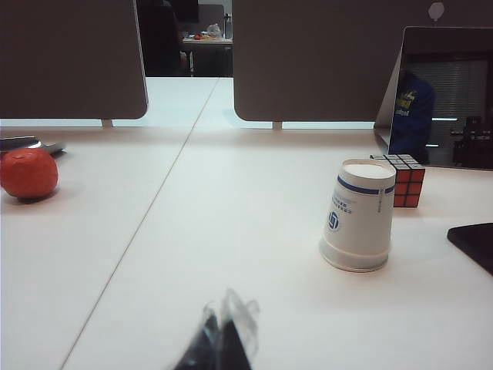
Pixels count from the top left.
forward fingertip travel left to the cup (centimetres) = 22.2
gripper lateral delta to the cup (centimetres; count left as positive) = -10.9
